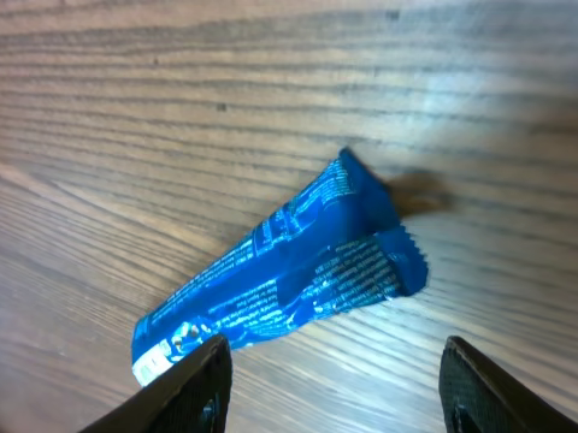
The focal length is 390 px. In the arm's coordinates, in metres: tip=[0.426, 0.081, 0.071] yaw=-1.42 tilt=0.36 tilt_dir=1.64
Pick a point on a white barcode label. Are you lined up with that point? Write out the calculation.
White barcode label: pixel (151, 365)
Spot straight below the gripper: (380, 270)
Error right in the picture: about -0.113 m
Error up in the picture: about -0.077 m
Picture right, in the arm's axes = (cos(yaw), sin(yaw)) = (cos(-1.42), sin(-1.42)) = (0.150, -0.989)
Picture up, in the arm's axes = (-sin(yaw), cos(yaw)) = (0.989, 0.150)
Move = error right * picture right + error up * picture up = -0.113 * (0.150, -0.989) + (-0.077) * (0.989, 0.150) = (-0.093, 0.100) m
Target = tip + move = (0.426, 0.081) + (-0.093, 0.100) = (0.333, 0.181) m
Length of the move = sqrt((-0.093)^2 + 0.100^2) = 0.137 m
Lined up (within 0.02 m)? 0.137 >= 0.02, so no
